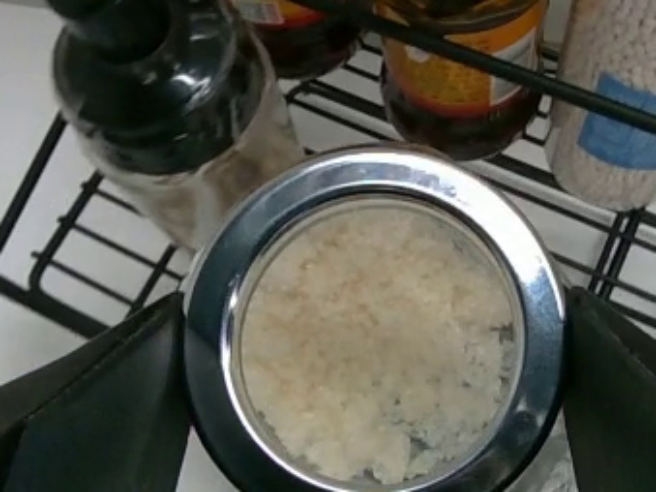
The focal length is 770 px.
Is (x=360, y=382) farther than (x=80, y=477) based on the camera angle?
Yes

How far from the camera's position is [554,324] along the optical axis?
132 mm

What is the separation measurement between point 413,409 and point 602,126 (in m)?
0.143

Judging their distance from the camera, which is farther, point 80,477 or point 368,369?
point 368,369

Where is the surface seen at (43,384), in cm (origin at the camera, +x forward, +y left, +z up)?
(10.2, 3.6, -1.8)

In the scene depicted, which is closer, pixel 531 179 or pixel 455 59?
pixel 455 59

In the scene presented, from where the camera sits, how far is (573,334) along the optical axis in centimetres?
13.2

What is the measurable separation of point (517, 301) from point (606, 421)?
3.0cm

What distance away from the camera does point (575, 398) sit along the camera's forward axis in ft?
0.433

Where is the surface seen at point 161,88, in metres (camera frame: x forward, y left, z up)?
(0.209, 0.044, 0.043)

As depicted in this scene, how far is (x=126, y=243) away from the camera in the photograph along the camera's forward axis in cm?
48.3

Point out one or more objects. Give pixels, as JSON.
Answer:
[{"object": "clear silver-rimmed jar", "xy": [374, 347]}]

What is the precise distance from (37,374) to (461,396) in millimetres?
68

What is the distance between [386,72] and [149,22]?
0.112m

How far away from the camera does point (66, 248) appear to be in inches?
19.23

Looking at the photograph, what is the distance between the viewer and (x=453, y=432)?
0.132m

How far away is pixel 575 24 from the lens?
0.696 feet

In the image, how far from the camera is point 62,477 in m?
0.095
